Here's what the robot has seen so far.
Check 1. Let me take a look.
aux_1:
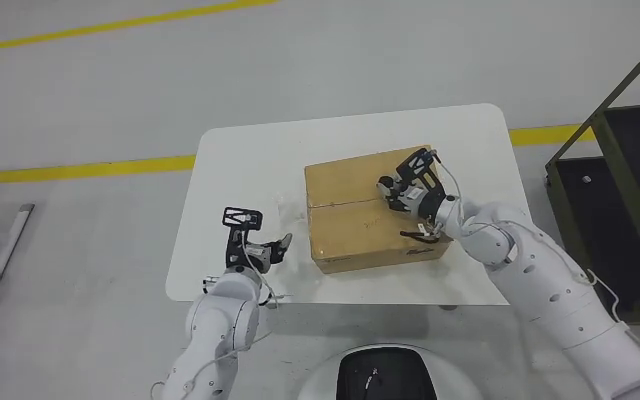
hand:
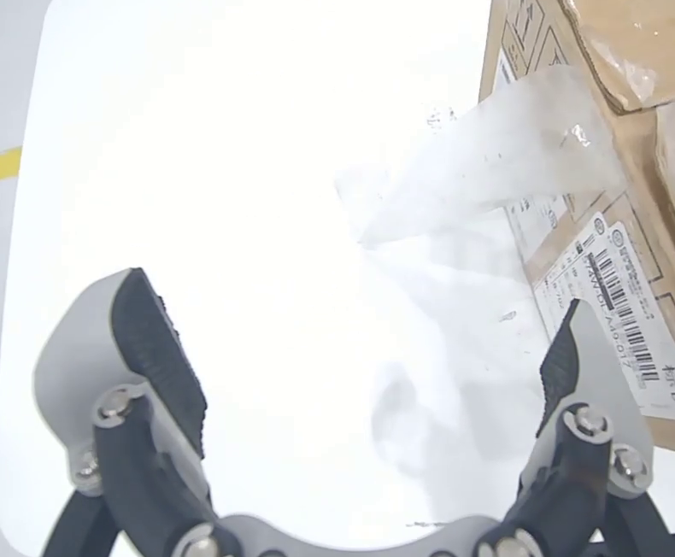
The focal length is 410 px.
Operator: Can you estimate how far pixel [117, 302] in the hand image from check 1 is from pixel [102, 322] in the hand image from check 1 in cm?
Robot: 0.9 centimeters
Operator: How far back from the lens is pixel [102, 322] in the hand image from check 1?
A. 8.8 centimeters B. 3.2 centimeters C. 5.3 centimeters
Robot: A
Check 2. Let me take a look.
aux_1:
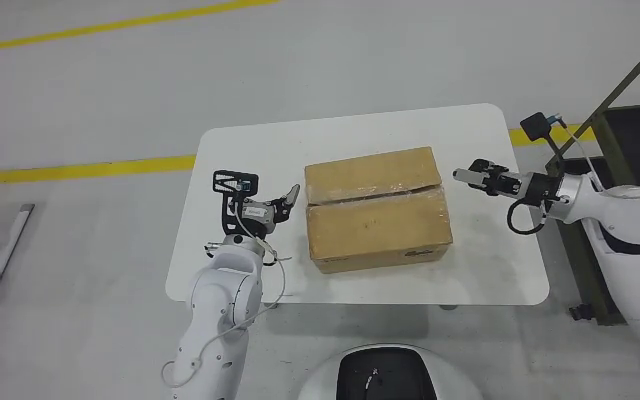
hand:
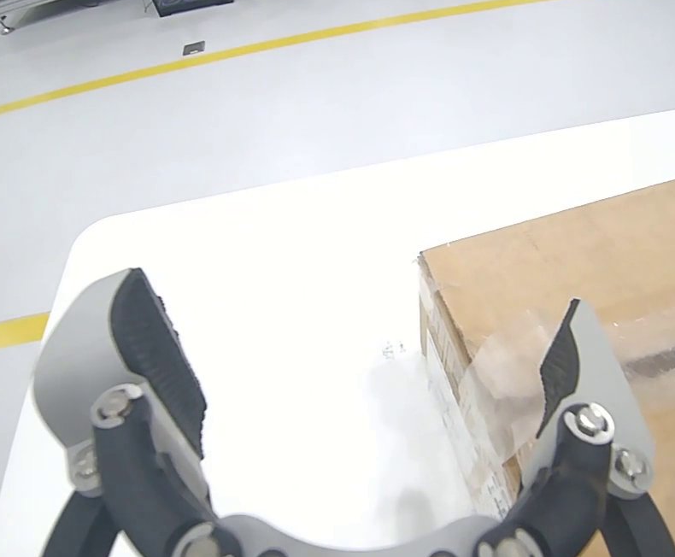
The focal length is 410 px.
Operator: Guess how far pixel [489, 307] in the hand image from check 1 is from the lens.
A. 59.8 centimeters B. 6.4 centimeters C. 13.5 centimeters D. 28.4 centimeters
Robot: D
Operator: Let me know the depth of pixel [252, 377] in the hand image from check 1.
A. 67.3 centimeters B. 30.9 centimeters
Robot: B
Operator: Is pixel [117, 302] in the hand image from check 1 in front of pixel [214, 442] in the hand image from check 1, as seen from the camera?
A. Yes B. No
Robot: A
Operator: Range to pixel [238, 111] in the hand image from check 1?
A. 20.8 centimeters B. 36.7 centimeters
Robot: B
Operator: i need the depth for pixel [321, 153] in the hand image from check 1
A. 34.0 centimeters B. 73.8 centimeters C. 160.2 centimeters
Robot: A
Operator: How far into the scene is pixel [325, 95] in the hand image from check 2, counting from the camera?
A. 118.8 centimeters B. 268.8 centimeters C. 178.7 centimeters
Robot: C
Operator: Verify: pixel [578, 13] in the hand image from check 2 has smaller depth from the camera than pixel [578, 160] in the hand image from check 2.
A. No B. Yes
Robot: A
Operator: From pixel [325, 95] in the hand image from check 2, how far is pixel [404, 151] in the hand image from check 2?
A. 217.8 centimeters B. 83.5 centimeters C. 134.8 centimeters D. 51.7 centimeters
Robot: D
